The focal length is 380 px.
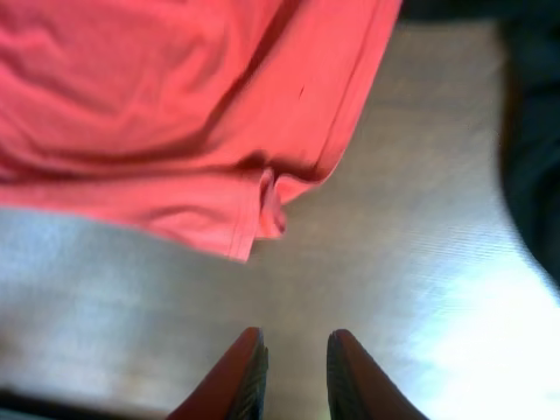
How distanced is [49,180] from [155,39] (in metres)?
0.152

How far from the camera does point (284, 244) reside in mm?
297

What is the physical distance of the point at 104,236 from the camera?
333 mm

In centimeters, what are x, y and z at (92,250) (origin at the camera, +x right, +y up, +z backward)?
(-16.6, -3.6, -34.2)

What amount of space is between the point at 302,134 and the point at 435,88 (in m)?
0.092

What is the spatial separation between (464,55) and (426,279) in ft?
0.513

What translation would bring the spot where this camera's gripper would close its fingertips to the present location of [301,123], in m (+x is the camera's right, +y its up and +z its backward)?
(0.011, 0.095, -0.167)

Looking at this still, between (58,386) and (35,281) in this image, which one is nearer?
(35,281)

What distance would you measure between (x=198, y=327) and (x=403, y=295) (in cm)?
18.0

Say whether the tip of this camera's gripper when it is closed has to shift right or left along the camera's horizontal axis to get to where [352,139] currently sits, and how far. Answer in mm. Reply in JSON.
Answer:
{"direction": "right", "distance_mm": 47}

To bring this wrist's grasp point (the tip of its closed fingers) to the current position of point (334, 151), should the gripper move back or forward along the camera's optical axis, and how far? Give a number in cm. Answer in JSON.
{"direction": "forward", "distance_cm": 16.9}

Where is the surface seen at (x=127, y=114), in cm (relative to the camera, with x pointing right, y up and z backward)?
(-11.5, 7.2, -29.1)

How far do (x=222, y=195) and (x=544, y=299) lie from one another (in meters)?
0.246

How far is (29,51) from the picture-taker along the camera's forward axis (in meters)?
0.293

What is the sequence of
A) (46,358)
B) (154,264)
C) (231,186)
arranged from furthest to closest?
1. (46,358)
2. (154,264)
3. (231,186)

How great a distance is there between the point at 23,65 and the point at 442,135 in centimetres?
31.6

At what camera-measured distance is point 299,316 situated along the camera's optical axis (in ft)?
1.033

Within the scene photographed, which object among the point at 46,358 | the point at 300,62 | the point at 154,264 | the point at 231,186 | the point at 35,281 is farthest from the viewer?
the point at 46,358

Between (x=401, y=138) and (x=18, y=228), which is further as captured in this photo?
(x=18, y=228)

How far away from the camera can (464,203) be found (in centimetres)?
25.6

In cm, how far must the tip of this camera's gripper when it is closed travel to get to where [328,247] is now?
19.8

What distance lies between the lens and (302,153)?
269mm

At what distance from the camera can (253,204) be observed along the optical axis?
0.917 feet

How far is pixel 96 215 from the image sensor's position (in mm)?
320

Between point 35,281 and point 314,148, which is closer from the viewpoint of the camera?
point 314,148

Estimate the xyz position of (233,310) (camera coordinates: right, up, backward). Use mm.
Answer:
(-39, -87, -327)

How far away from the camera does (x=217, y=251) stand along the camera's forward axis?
30.7 centimetres
